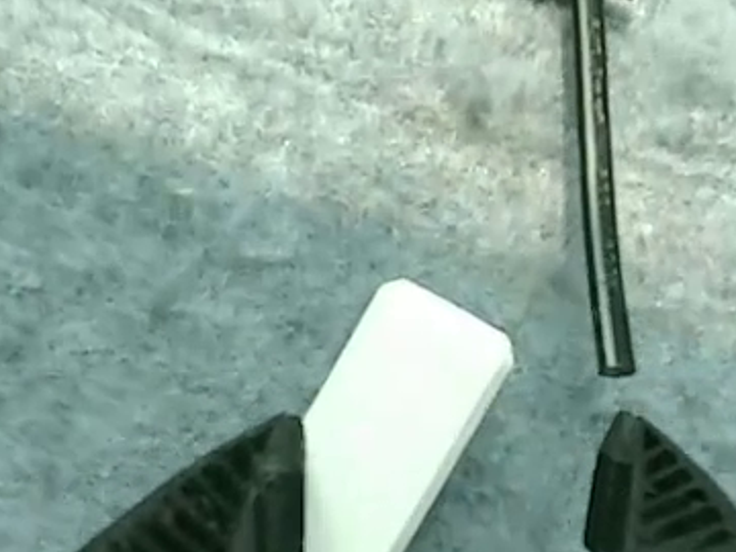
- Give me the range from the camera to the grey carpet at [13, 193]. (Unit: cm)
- 15.1 centimeters
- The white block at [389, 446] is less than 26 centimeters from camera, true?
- yep
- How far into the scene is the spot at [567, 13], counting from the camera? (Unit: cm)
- 15.8 centimeters
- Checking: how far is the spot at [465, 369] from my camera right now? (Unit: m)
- 0.132 meters
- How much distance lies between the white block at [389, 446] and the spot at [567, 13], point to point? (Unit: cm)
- 8.1 centimeters
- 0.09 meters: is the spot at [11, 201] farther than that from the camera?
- yep
